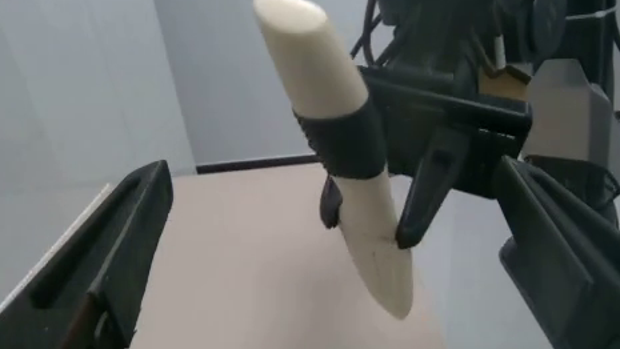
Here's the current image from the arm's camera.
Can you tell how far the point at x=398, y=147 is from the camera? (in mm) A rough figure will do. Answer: 248
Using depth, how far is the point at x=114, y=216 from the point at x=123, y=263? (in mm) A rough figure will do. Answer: 13
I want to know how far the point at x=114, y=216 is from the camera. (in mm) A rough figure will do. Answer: 98
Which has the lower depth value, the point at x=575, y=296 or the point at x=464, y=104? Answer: point at x=575, y=296
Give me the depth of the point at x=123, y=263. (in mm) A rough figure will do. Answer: 90
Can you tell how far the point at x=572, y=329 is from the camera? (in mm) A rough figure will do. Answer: 88
